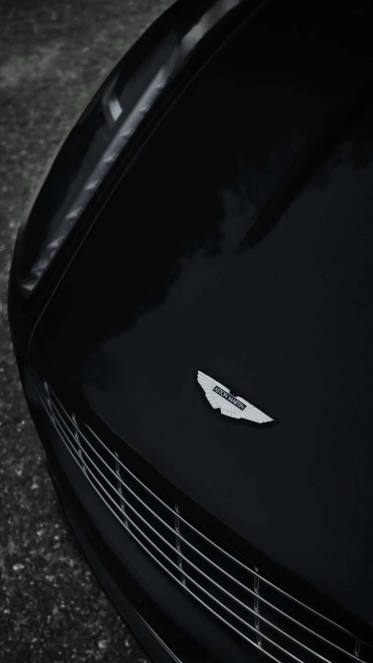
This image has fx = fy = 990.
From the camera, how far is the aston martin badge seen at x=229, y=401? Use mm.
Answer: 1657 millimeters
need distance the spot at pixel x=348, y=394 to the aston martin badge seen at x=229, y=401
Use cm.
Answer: 19.8 centimeters
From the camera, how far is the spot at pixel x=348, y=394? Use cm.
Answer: 161.9 centimeters
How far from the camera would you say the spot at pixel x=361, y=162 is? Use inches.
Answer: 72.9 inches
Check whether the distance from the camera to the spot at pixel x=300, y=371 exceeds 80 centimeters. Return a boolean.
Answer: True
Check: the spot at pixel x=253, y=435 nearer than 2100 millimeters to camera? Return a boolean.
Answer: True
